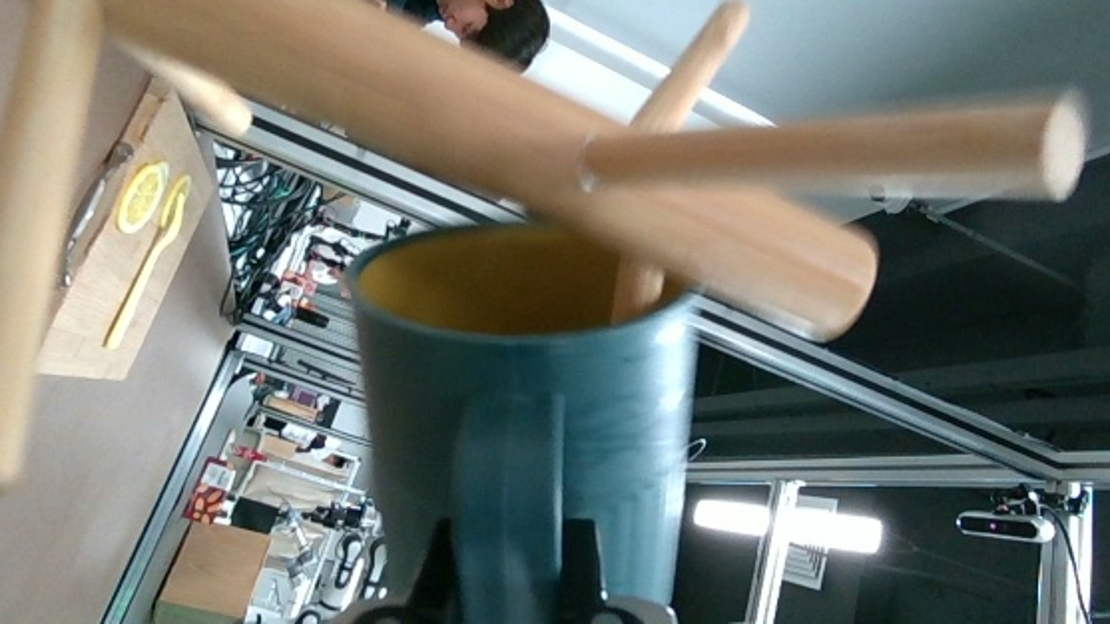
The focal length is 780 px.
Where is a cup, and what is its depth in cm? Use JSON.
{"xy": [519, 381], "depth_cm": 13.2}
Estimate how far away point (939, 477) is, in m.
1.177
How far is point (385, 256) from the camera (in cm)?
17.0
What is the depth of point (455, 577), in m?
0.139
